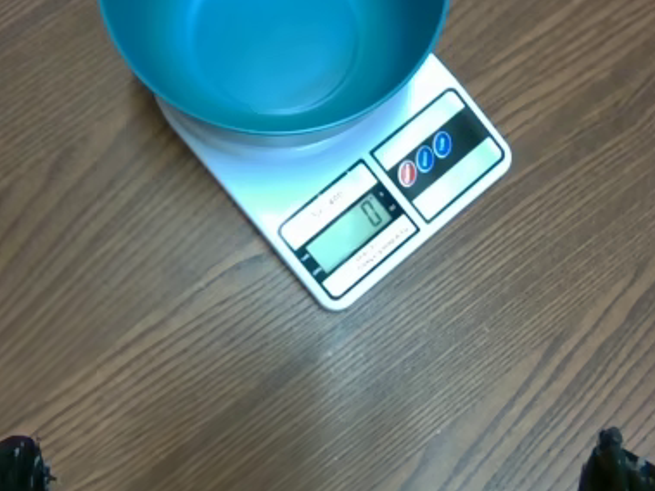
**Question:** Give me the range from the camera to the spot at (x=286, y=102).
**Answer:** 324 millimetres.

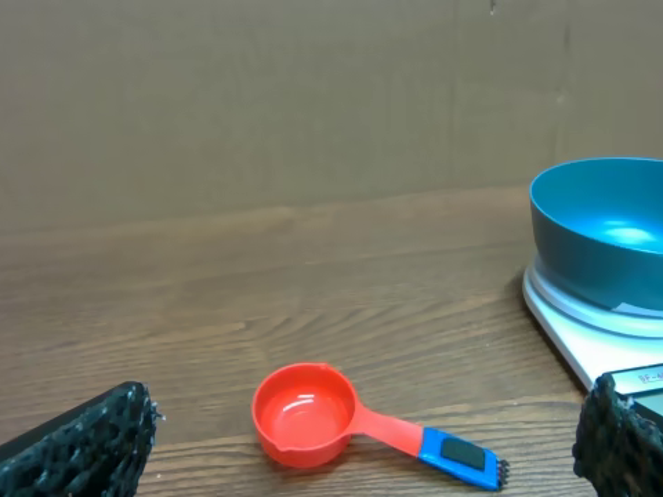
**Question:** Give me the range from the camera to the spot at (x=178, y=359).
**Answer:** 373 millimetres.

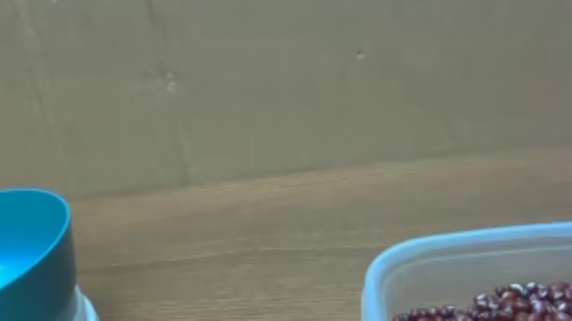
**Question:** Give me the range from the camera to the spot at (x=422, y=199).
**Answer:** 545 millimetres.

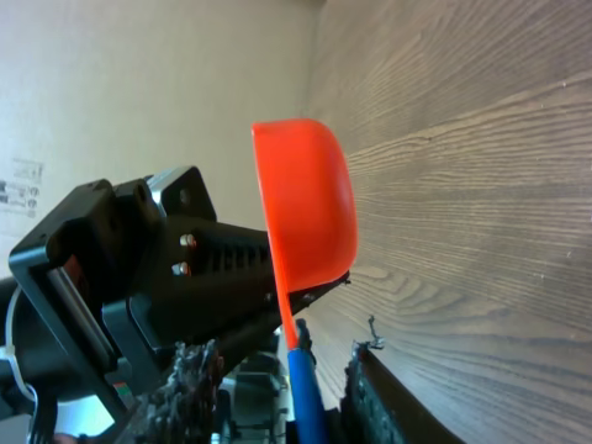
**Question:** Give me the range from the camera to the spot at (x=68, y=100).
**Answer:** 735 millimetres.

